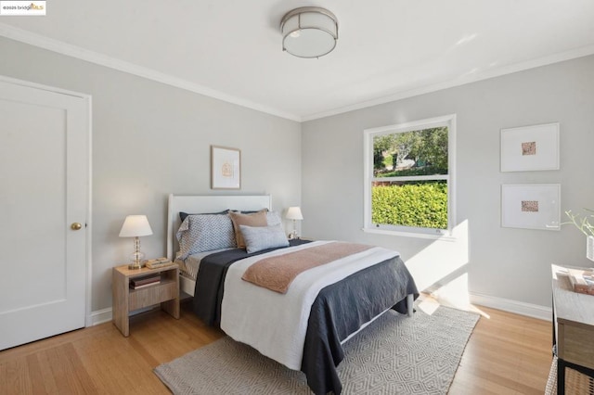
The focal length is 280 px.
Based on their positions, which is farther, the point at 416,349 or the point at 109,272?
the point at 109,272

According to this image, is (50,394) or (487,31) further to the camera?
(487,31)

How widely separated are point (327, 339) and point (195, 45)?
2.61 metres

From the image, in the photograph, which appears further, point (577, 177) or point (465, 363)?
point (577, 177)

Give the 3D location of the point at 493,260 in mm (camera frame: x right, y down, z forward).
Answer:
(2130, 680, 3021)

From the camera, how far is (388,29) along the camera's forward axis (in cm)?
223

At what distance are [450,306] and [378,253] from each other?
120 centimetres

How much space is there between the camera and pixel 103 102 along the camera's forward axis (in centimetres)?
271

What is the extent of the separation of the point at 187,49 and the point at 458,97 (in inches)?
116

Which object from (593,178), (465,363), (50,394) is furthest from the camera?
(593,178)

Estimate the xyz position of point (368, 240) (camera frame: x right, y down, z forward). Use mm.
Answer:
(1031, 619, 3990)

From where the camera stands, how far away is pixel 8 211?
2250mm

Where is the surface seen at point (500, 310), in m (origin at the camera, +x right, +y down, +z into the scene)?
(2.17, 1.20, 2.97)

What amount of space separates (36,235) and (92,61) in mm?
1653

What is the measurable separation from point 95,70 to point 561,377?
3.98m

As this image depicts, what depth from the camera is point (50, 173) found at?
244 centimetres

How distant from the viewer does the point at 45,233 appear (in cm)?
242

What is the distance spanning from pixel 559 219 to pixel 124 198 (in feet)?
14.0

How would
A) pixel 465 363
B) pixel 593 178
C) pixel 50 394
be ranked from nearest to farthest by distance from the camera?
pixel 50 394, pixel 465 363, pixel 593 178

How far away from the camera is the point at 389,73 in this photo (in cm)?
306

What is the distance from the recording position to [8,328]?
2238 mm

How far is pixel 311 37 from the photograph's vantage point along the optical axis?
2143 mm

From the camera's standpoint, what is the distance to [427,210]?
3.56 meters
